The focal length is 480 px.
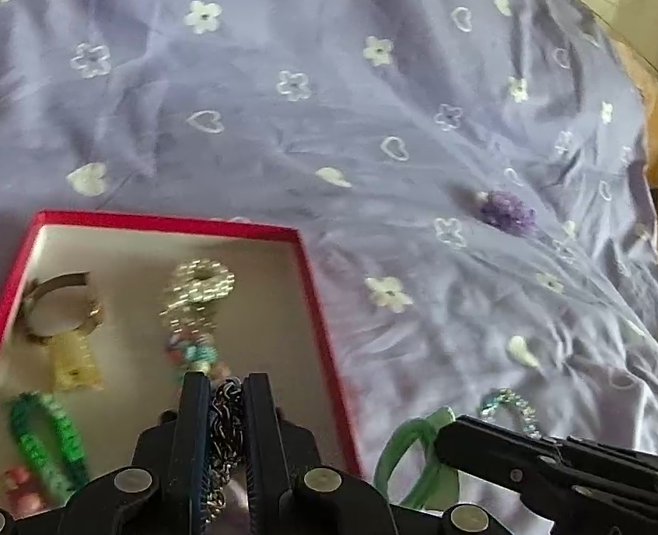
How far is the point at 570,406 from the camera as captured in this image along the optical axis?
0.393 metres

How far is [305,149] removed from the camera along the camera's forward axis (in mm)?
517

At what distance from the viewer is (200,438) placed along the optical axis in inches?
3.59

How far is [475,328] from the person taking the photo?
427 mm

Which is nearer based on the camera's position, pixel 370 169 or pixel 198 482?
pixel 198 482

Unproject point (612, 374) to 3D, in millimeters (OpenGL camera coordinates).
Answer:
(315, -112, -448)

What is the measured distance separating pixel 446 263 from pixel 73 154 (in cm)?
37.7

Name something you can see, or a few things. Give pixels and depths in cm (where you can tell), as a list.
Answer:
- purple fuzzy scrunchie [506, 209]: 57.6 cm
- red-rimmed jewelry box [272, 325]: 34.2 cm
- silver chain [224, 431]

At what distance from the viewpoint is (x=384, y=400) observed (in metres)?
0.330

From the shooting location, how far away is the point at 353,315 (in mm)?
382

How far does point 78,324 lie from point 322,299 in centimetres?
18.8

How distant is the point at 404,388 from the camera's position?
34.4 centimetres

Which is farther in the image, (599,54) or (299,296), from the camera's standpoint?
(599,54)

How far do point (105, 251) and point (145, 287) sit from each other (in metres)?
0.048

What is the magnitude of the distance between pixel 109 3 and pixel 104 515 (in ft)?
1.701

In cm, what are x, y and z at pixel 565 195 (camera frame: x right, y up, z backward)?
(41.9, 12.1, -76.0)

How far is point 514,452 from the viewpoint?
6.73 inches

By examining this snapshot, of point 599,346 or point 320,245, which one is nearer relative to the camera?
point 320,245
